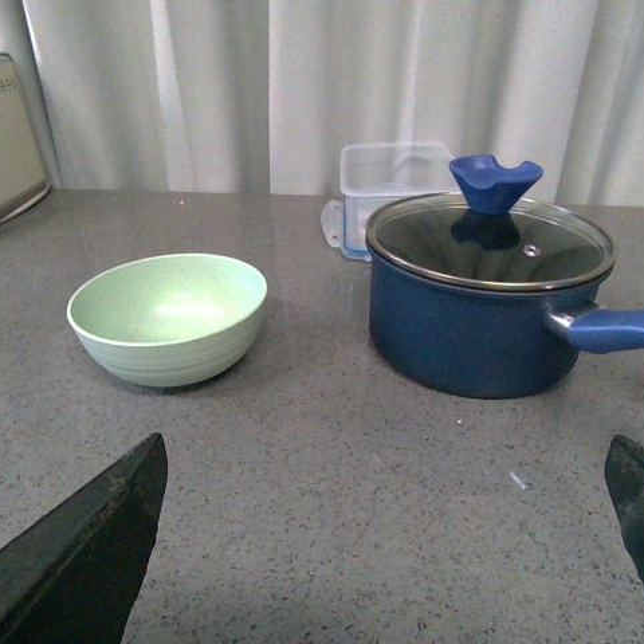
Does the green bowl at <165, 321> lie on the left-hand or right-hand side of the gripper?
For the green bowl at <165, 321>, it's left.
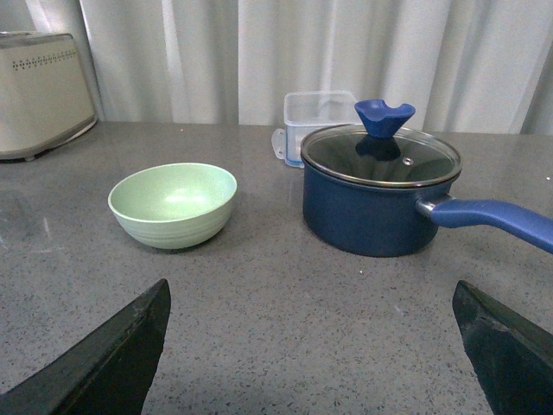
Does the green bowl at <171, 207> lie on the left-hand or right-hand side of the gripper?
For the green bowl at <171, 207>, it's left.
